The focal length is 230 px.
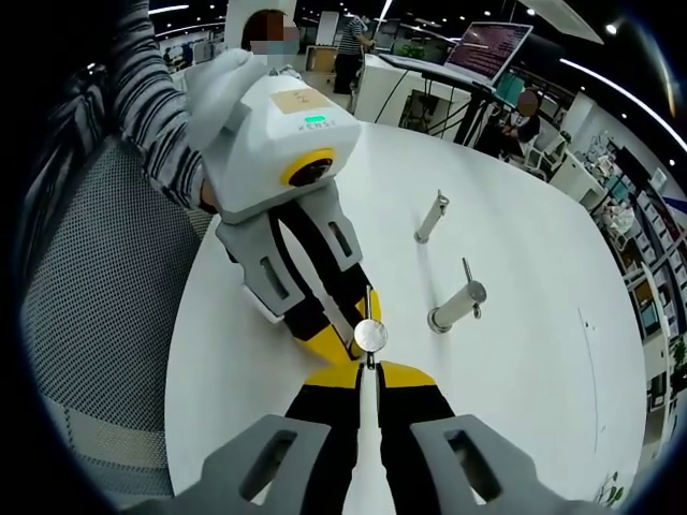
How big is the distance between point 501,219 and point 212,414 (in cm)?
45.6

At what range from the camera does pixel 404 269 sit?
0.231 metres

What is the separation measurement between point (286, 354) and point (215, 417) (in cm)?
8.6

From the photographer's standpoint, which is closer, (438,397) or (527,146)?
(438,397)

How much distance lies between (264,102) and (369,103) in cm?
194.9

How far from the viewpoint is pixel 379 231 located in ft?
0.837

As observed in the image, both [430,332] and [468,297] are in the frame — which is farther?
[430,332]

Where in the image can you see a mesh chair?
[97, 322]

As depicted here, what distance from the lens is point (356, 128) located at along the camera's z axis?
8.8cm

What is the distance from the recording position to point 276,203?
0.121 metres

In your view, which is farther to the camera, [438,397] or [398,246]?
[398,246]

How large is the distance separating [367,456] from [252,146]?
206mm

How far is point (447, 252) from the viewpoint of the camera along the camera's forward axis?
256mm

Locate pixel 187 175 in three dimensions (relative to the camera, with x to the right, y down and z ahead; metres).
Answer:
(-0.107, -0.055, 0.106)

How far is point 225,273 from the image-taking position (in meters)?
0.194

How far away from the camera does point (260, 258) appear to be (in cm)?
11.9

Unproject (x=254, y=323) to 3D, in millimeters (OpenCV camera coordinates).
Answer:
(-87, 52, 174)

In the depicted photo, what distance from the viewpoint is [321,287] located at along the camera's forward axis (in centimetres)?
20.5
